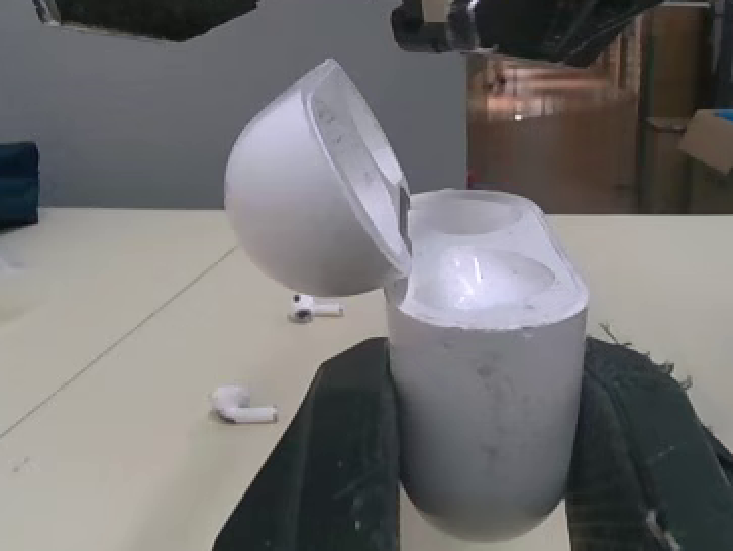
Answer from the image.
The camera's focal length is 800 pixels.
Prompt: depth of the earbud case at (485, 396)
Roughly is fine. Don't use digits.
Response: Seven centimetres.

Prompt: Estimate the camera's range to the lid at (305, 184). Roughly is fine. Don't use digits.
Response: Seven centimetres.

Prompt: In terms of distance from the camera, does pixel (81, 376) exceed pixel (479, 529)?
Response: Yep.

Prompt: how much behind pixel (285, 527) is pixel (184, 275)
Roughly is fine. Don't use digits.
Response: Forty-nine centimetres.

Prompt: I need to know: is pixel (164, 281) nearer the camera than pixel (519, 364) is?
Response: Nope.

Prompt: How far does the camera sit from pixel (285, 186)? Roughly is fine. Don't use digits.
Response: Seven centimetres.

